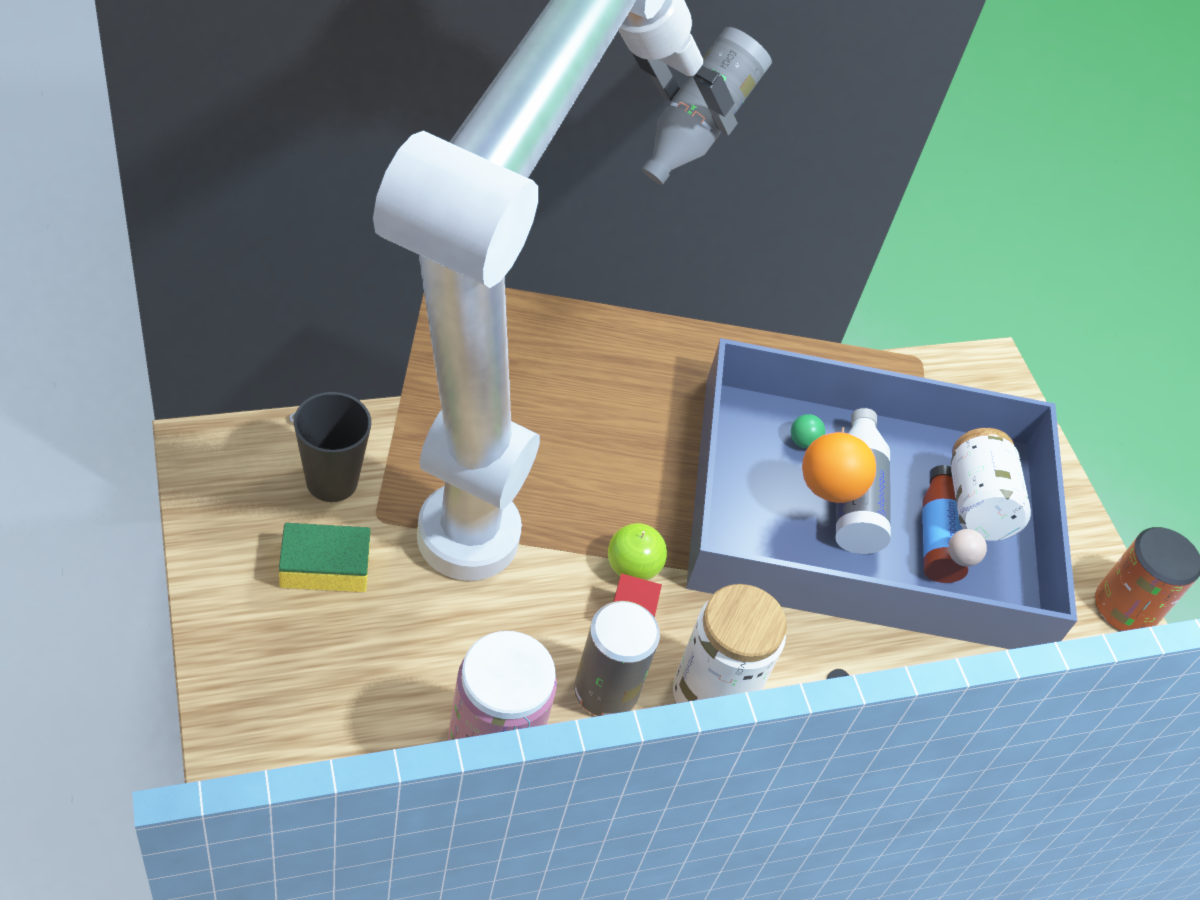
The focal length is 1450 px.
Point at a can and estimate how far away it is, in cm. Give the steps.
Pixel: (1148, 579)
Opposite edges: (1120, 558), (1175, 603)
Span in pixels = √((1175 - 1120)² + (603 - 558)²) = 71 px
Actual span ≈ 7.2 cm
Depth = focal length · actual span / span in pixels = 1450 · 7.2 / 71 = 147.0 cm
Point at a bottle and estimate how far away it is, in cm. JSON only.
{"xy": [691, 111], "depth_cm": 162.2}
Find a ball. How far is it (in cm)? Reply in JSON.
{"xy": [807, 430], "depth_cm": 165.7}
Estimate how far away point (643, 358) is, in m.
1.738
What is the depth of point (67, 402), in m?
2.411
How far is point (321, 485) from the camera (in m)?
1.516
